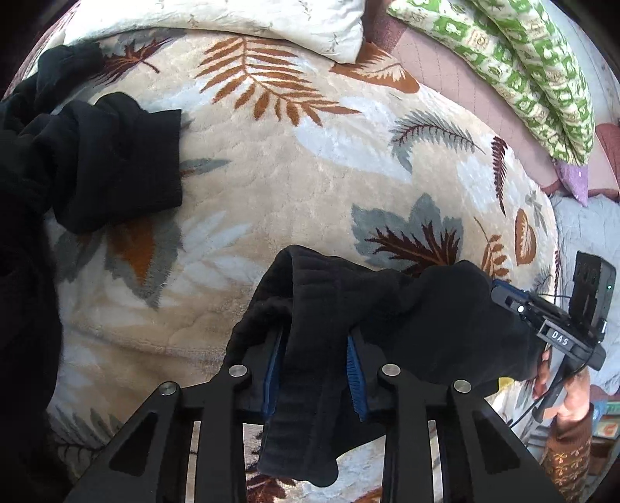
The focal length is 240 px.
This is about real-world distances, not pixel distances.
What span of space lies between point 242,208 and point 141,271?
79 mm

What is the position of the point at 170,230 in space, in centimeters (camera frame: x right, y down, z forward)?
(-9.1, -2.1, 13.2)

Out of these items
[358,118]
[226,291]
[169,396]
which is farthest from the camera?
[358,118]

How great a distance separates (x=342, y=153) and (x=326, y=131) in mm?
27

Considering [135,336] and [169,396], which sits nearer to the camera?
[169,396]

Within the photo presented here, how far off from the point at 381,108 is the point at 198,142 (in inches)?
8.28

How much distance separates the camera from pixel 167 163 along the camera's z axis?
128 mm

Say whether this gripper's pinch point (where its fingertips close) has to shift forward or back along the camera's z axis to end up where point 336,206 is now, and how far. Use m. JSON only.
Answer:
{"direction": "forward", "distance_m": 0.052}

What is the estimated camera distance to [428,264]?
212mm

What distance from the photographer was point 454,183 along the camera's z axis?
254mm

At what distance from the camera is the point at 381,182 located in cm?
20.6

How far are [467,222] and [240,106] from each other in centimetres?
28.3

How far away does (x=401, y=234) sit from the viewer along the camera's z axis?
0.204m

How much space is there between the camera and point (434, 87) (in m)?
0.309

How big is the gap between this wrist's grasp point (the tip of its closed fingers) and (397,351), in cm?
6.5

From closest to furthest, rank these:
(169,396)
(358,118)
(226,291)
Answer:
1. (169,396)
2. (226,291)
3. (358,118)

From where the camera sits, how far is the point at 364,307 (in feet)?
0.403

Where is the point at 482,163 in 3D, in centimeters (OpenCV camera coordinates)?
(28.8, -16.9, 30.3)

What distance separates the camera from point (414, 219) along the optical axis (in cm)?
21.4

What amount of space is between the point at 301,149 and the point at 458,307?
0.579ft

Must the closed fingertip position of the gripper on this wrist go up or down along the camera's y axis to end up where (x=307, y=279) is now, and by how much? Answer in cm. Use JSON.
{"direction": "up", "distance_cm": 2.7}

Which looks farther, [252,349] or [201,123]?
[201,123]

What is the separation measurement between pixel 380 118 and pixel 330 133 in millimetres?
82

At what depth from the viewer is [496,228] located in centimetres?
28.3

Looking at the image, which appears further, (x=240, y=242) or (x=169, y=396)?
(x=240, y=242)

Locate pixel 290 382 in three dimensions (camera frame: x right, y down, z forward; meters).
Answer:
(-0.010, 0.054, 0.098)

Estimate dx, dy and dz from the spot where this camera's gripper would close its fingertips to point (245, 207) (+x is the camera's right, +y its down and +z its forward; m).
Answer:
(-0.045, -0.073, 0.024)
